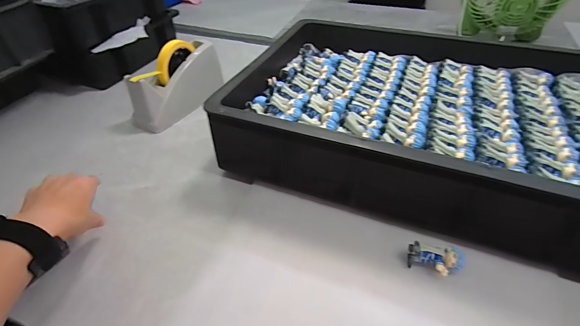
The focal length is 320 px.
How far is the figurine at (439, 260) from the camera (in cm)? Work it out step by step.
Edge pixels: (407, 254), (463, 263)
Actual span ≈ 6.8 cm
Span in the image = √((463 - 407)² + (263 - 254)²) = 57 px
Depth = focal length · actual span / span in the image = 320 · 6.8 / 57 = 38.2 cm
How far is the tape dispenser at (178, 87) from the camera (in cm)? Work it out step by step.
Edge pixels: (131, 119), (214, 47)
Actual span ≈ 22.2 cm
Span in the image = √((214 - 131)² + (119 - 47)²) = 110 px
Depth = focal length · actual span / span in the image = 320 · 22.2 / 110 = 64.6 cm
